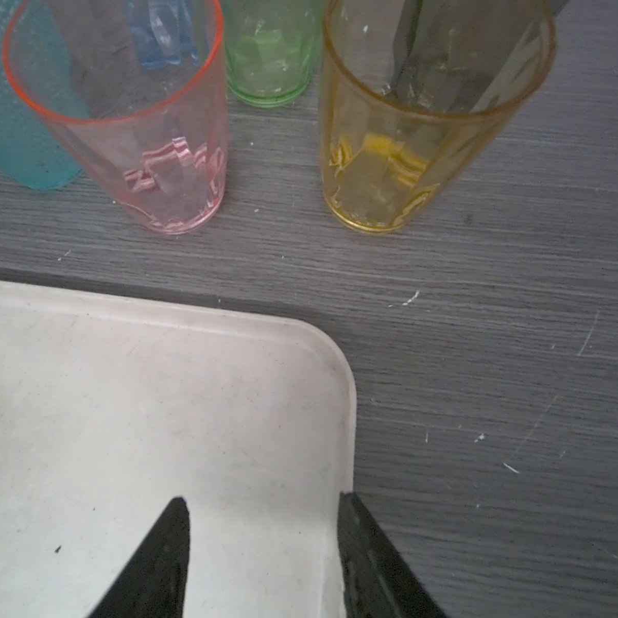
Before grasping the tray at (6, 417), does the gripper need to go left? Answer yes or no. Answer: yes
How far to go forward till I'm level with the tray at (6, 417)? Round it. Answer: about 7 centimeters
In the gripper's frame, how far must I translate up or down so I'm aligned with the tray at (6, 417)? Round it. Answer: 4 centimeters down
